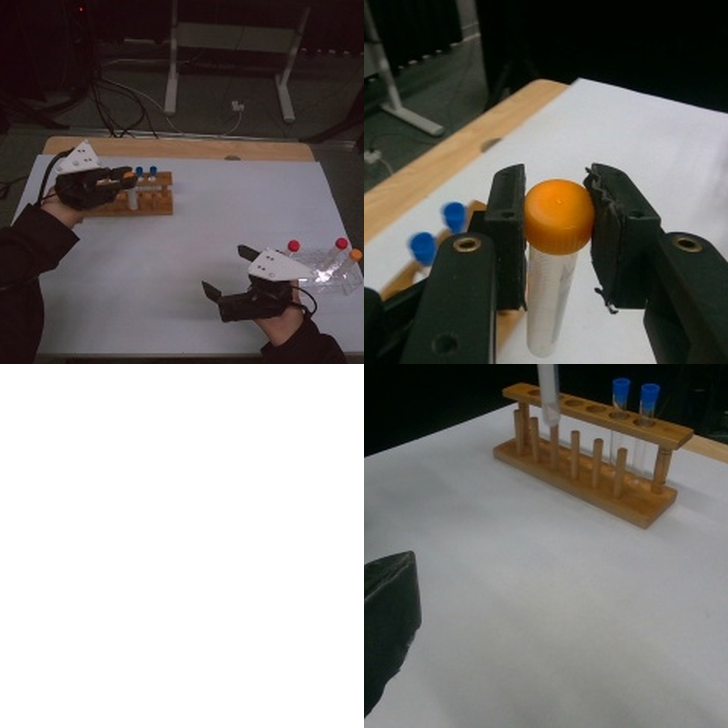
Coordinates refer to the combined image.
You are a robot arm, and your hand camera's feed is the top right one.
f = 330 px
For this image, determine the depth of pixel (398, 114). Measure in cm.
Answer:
170.1 cm.
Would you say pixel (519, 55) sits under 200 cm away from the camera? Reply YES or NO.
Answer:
YES.
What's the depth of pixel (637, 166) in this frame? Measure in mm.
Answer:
453 mm.
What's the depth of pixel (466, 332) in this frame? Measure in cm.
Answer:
4.9 cm.
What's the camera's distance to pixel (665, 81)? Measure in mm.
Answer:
1081 mm.
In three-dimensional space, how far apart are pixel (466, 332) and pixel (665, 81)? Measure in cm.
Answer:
115.8 cm.
